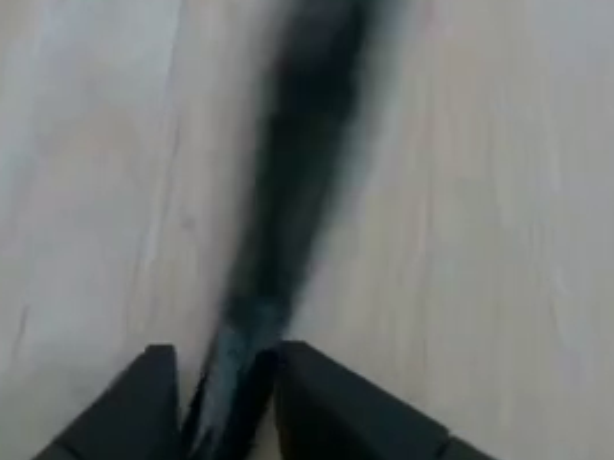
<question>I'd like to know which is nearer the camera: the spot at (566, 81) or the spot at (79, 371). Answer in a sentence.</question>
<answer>Of the spot at (566, 81) and the spot at (79, 371), the camera is closer to the spot at (79, 371).</answer>
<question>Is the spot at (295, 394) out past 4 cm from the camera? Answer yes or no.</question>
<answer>yes</answer>
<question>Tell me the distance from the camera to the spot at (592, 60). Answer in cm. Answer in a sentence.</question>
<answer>The range from the camera to the spot at (592, 60) is 14.4 cm.</answer>
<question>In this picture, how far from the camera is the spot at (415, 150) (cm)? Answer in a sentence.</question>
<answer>In this image, the depth of the spot at (415, 150) is roughly 12.7 cm.</answer>
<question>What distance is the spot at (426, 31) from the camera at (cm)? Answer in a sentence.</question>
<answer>The camera sees the spot at (426, 31) at a depth of 13.5 cm.</answer>
